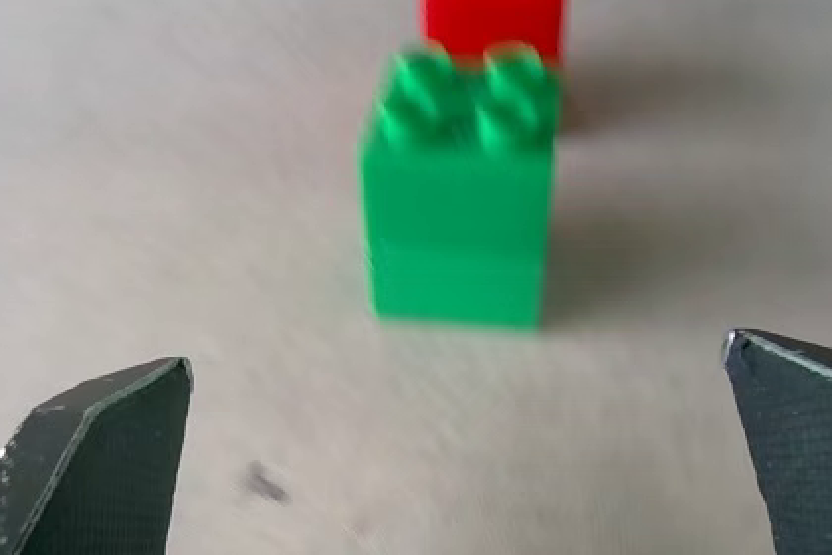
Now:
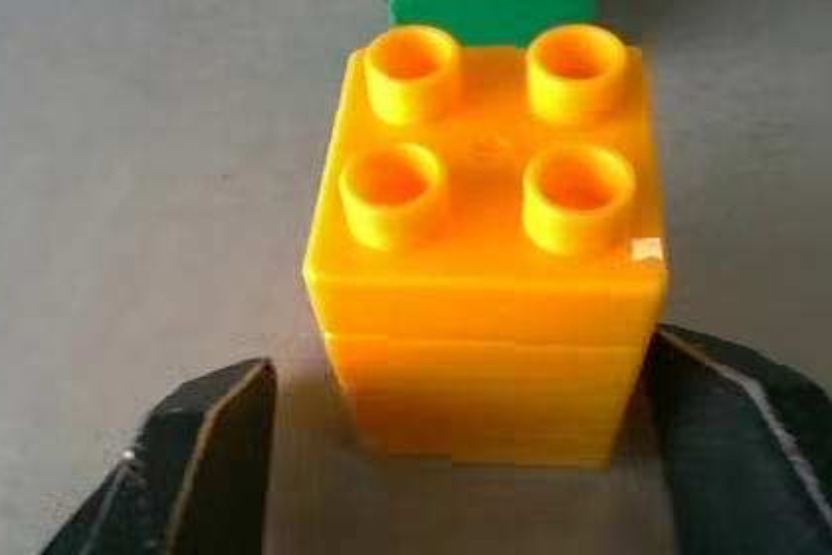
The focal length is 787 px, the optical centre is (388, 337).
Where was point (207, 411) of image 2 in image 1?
on the gripper
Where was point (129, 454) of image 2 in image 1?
on the gripper
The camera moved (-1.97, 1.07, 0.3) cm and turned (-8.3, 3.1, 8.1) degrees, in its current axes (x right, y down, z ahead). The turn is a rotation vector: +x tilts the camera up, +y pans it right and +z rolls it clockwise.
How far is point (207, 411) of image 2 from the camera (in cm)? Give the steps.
Same point in image 1: it moves with the camera, so can't triangulate
Depth: about 7.8 cm
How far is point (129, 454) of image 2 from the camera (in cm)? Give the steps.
Same point in image 1: it moves with the camera, so can't triangulate
Depth: about 7.2 cm
